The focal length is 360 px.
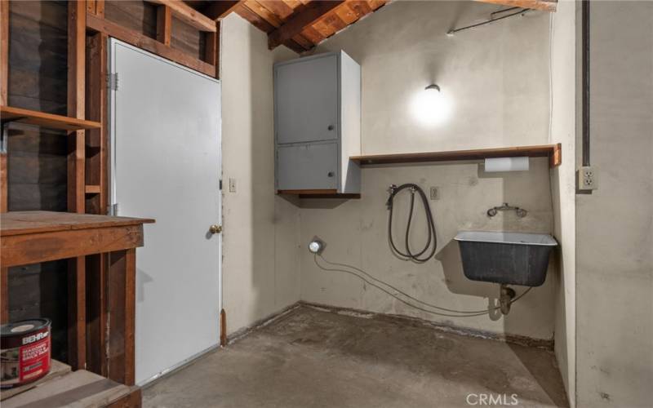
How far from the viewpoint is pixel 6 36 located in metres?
1.58

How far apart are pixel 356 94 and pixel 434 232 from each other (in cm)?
146

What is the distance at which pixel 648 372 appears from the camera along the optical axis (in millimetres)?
1630

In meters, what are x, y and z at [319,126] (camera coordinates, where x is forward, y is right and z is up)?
(3.11, -0.06, 0.67)

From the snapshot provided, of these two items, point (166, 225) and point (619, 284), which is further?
point (166, 225)

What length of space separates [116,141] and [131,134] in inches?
4.1

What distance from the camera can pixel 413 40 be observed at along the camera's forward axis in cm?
323

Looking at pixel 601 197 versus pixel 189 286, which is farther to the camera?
pixel 189 286

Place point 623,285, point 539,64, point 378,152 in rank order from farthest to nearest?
point 378,152 → point 539,64 → point 623,285

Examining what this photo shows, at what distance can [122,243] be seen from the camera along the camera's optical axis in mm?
1453

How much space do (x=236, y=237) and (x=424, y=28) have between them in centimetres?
246

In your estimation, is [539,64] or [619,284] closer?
[619,284]

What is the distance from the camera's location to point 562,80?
2.19 meters

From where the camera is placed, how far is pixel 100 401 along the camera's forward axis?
1.19 metres

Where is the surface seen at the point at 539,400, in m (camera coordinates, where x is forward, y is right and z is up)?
(2.05, 1.22, -1.13)

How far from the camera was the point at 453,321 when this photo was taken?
10.2ft

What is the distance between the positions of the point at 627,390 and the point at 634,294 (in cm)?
46

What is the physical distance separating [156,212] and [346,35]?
8.24 feet

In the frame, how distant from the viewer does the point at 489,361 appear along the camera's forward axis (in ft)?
8.27

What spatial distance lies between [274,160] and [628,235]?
2.59m

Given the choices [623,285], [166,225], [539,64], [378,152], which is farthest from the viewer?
[378,152]

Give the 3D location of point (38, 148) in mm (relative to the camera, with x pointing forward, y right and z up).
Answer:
(1744, -1406, 269)

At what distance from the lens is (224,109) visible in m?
2.77
